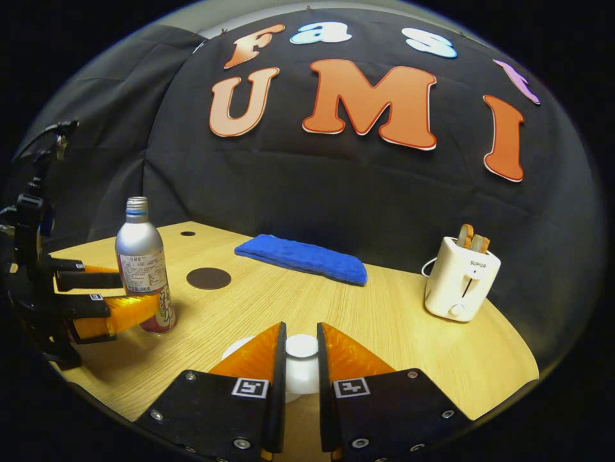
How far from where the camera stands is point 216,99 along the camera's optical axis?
0.598m

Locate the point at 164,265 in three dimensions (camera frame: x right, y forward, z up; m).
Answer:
(-0.180, 0.209, -0.049)

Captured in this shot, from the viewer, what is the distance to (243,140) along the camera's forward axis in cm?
61.3

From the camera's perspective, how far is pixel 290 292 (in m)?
0.407

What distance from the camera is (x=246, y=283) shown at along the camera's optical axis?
41.0 cm

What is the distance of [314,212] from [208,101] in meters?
0.678

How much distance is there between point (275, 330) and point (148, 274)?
0.566 feet

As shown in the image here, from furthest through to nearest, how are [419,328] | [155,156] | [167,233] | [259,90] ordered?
[155,156]
[167,233]
[259,90]
[419,328]

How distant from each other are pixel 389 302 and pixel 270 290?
0.859ft

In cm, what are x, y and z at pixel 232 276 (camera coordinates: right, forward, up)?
(-17.0, 43.0, -11.5)

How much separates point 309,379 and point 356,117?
609 mm

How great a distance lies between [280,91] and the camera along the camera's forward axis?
514mm

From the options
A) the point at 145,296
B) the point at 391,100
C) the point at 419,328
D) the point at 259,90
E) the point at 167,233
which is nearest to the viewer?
the point at 145,296

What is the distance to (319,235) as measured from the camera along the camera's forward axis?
2.094 feet

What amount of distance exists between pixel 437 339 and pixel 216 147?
2.966ft

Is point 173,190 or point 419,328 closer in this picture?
point 419,328

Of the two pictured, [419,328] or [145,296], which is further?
[419,328]

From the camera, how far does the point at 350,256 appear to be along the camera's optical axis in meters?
0.615

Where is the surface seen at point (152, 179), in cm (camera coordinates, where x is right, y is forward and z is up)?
(-72.7, 73.7, 28.2)

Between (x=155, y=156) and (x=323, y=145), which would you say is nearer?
(x=323, y=145)

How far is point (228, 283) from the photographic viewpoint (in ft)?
1.294

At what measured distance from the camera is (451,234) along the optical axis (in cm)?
47.7

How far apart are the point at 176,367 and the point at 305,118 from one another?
0.690m
